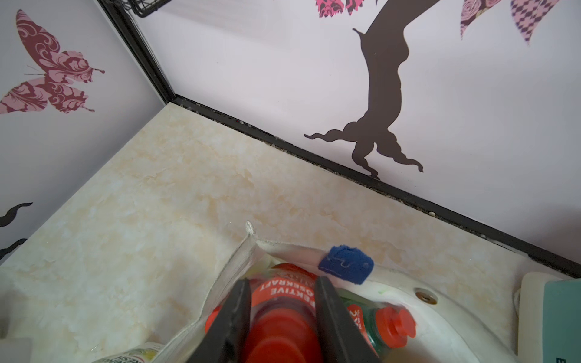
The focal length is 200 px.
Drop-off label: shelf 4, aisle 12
Is the spot at pixel (445, 223) nearer the camera than the red bottle at pixel (283, 324), or is it the reverse?
The red bottle at pixel (283, 324).

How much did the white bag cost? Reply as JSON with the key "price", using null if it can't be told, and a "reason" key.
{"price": null, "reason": "The photo can't show what the bag cost."}

I need to know: is the spot at pixel (418, 12) nearer the camera than the spot at pixel (286, 281) is? Yes or no?
No.

At what distance from the camera does the spot at pixel (124, 119) appear?
22.1 inches.

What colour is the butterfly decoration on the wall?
The butterfly is pink with a darker pink pattern.

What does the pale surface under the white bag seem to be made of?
It seems to be made of smooth stone or tile with a marbled look.

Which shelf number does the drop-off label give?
Shelf 4

